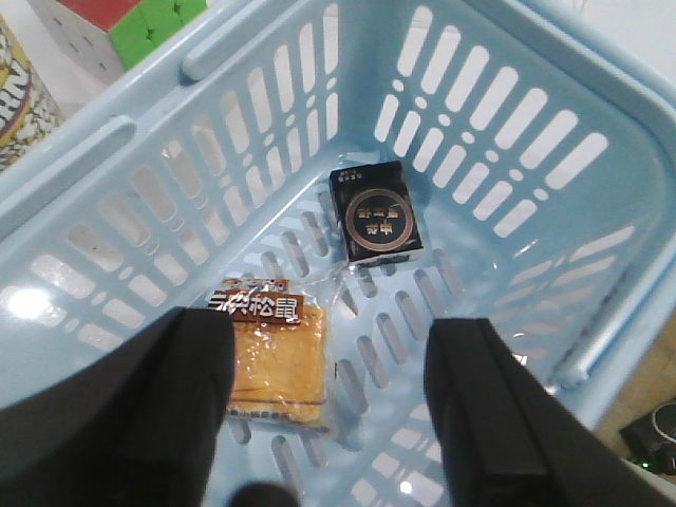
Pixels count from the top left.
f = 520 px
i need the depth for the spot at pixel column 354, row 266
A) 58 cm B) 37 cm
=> B
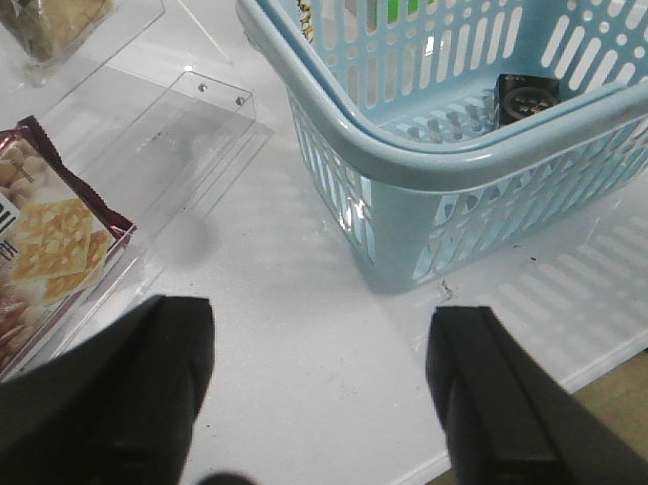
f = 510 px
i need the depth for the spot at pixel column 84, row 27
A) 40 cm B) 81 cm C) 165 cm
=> A
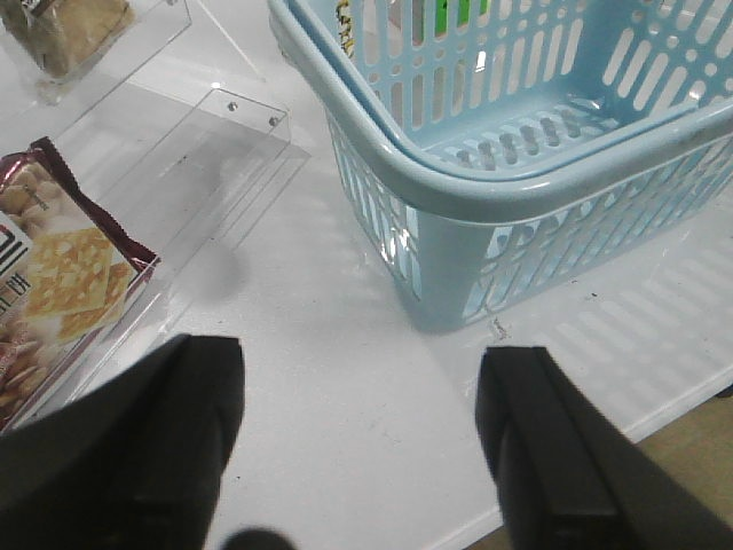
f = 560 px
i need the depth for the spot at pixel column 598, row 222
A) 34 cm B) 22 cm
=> A
